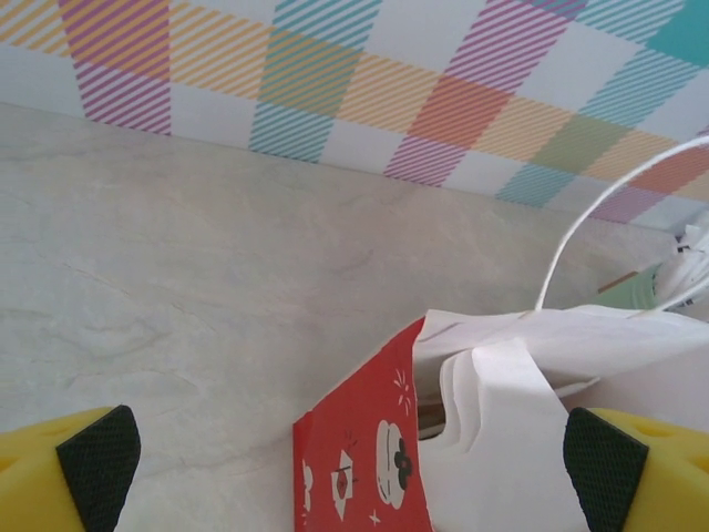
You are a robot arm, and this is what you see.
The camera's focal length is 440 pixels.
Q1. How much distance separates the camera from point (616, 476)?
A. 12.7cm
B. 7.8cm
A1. B.

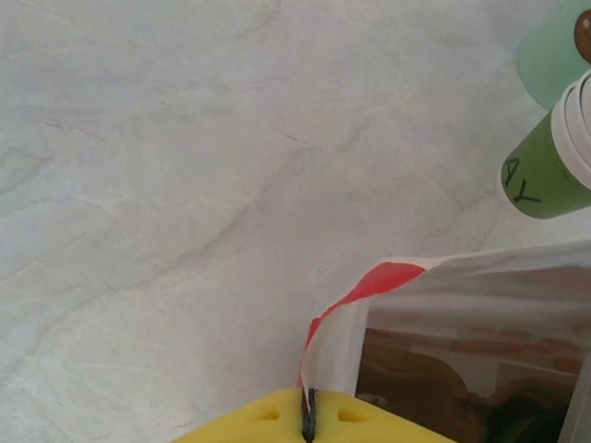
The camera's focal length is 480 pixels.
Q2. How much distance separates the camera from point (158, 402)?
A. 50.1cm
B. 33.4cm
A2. B.

